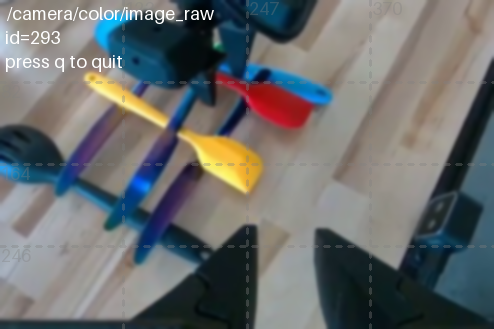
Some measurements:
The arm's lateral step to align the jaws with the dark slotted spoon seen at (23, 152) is 0.233 meters left.
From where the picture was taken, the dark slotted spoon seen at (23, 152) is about 0.364 meters away.
